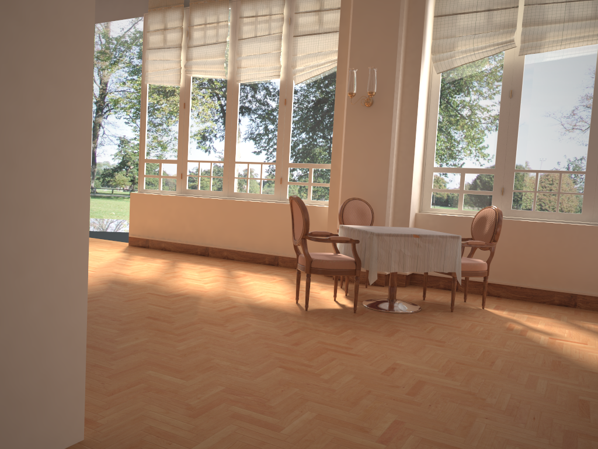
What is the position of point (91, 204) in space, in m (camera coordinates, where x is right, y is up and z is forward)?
(-5.26, 0.67, 13.17)

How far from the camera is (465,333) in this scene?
378 centimetres

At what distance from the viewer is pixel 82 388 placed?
6.24ft

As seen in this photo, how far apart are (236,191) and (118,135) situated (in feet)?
24.4

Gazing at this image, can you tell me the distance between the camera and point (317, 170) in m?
6.41

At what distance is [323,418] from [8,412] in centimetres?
120

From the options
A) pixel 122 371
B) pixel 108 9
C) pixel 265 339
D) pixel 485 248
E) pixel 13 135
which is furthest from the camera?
pixel 108 9

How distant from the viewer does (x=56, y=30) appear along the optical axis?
1.69 meters

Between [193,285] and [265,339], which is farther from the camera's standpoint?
[193,285]

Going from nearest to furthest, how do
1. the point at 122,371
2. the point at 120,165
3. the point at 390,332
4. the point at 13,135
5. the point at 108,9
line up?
the point at 13,135 → the point at 122,371 → the point at 390,332 → the point at 108,9 → the point at 120,165

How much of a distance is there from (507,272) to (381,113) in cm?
208

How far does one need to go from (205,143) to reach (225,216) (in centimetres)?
111

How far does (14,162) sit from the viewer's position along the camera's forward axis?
1602 mm

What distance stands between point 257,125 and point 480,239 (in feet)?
11.0

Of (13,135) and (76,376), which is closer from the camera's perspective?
(13,135)

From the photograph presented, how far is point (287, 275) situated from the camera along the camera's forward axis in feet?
19.5

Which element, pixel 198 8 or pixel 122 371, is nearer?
pixel 122 371

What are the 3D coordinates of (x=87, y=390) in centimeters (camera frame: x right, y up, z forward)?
(-97, -73, 237)

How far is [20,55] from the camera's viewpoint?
1.59 metres

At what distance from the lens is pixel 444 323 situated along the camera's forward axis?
4071mm

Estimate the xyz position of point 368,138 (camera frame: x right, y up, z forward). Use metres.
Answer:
(0.74, 0.98, 5.54)

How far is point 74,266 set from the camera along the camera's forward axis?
1.83 metres

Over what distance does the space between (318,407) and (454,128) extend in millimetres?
4098
